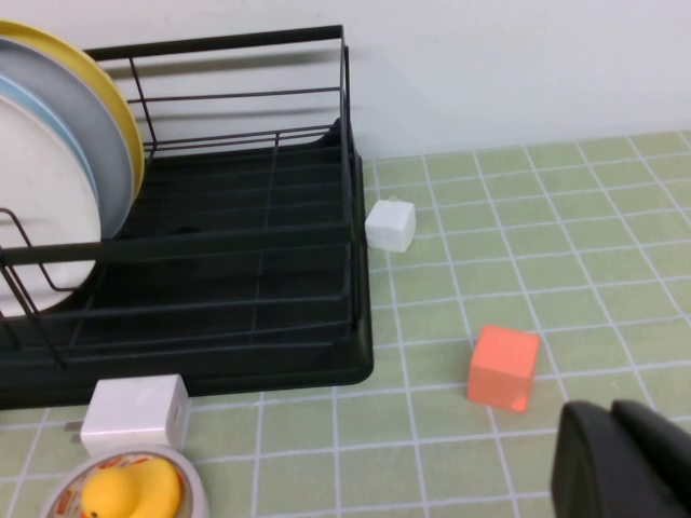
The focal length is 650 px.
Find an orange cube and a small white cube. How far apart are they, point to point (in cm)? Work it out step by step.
Orange cube: at (504, 368), depth: about 42.1 cm
Small white cube: at (389, 226), depth: about 56.9 cm
Difference across the image: about 12.0 cm
Depth difference = 56.9 - 42.1 = 14.8 cm
Total distance = sqrt(difference across the image^2 + depth difference^2) = sqrt(12.0^2 + 14.8^2) = 19.1 cm
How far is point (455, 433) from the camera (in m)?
0.434
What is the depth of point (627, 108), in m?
0.706
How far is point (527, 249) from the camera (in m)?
0.578
